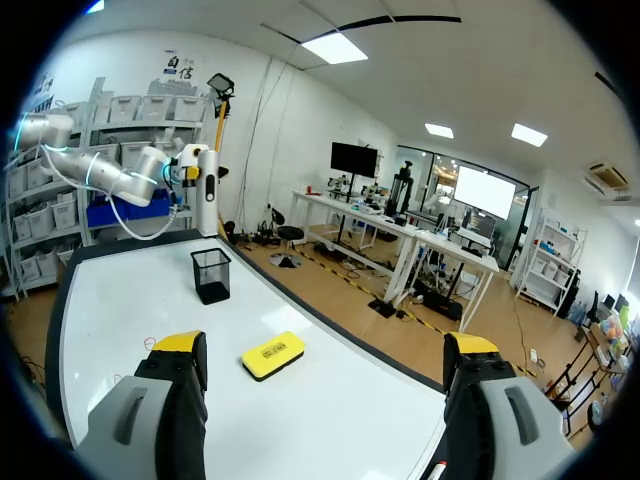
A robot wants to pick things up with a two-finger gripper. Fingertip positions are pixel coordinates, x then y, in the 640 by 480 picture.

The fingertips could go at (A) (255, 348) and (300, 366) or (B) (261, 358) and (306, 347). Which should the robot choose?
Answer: A

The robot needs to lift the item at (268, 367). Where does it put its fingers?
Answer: [[269, 338], [302, 368]]

